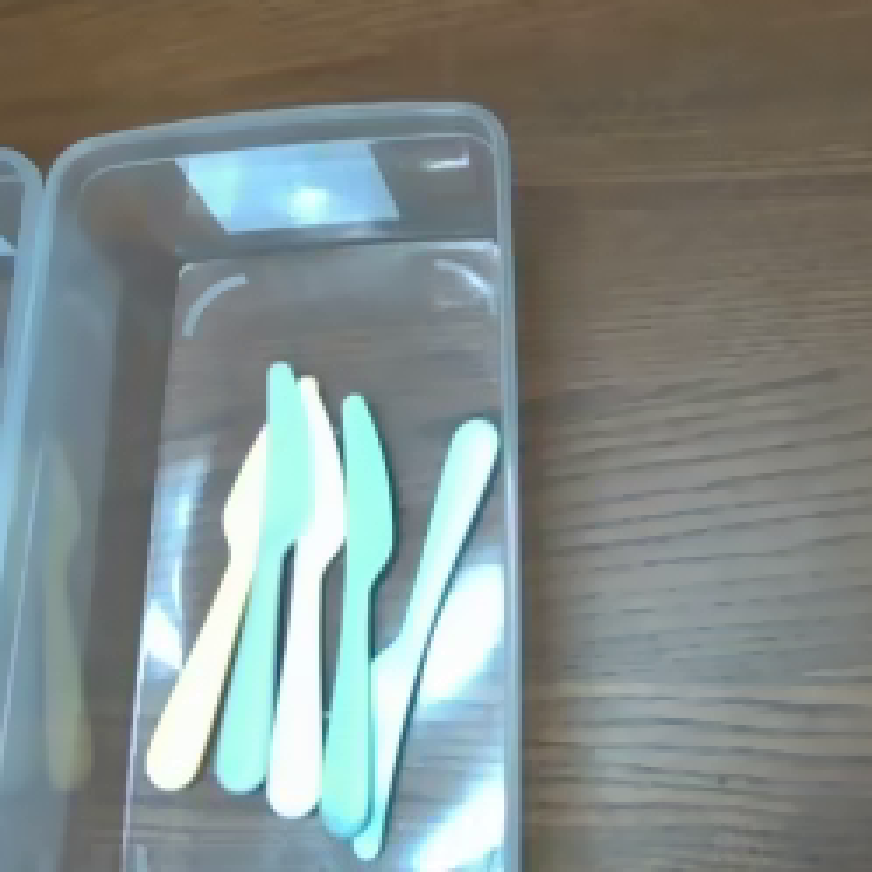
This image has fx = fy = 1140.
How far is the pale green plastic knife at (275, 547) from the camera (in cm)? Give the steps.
Real size ≈ 16.3 cm
Edges: (240, 793), (297, 395)
Size in the image = √((297 - 240)² + (793 - 395)²) = 402 px
Distance = focal length · real size / size in the image = 1140 · 16.3 / 402 = 46.2 cm
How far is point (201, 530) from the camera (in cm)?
49.1
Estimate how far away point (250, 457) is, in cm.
49.9
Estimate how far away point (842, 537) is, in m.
0.443
